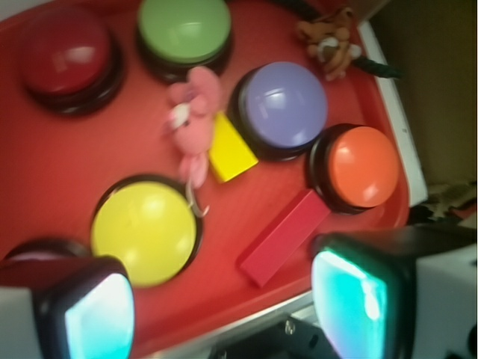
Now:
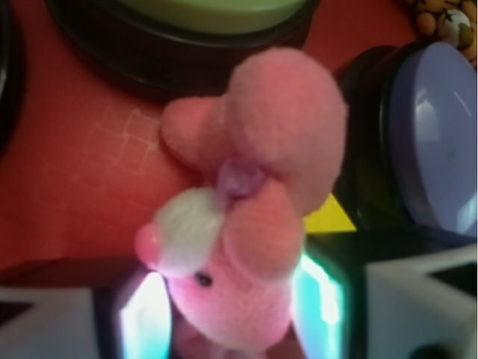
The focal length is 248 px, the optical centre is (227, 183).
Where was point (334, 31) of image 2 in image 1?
[252, 56]
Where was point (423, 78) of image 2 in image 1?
[263, 74]
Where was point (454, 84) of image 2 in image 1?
[284, 76]
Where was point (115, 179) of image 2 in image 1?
[151, 104]
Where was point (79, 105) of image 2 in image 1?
[142, 78]
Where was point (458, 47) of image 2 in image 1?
[324, 61]
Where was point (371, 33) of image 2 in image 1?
[274, 57]
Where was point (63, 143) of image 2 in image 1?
[135, 90]
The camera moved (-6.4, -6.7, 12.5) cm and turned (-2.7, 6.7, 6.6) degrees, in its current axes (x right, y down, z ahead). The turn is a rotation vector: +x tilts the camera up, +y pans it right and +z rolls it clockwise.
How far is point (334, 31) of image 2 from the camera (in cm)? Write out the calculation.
In image 1: (252, 56)
Lens distortion: too large to triangulate
Depth ≈ 10.2 cm
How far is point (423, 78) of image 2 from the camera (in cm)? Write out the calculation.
In image 1: (263, 74)
Lens distortion: too large to triangulate
Depth ≈ 7.0 cm
